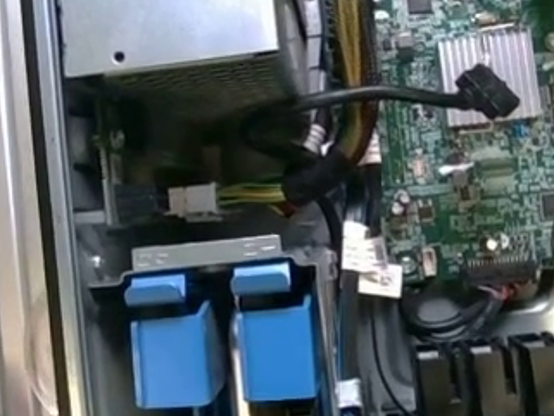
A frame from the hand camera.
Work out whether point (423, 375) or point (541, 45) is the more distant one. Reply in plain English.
It would be point (541, 45).

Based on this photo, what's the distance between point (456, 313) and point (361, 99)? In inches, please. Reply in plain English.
That's roughly 5.3 inches.

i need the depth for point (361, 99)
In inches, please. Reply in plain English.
Its depth is about 9.9 inches.

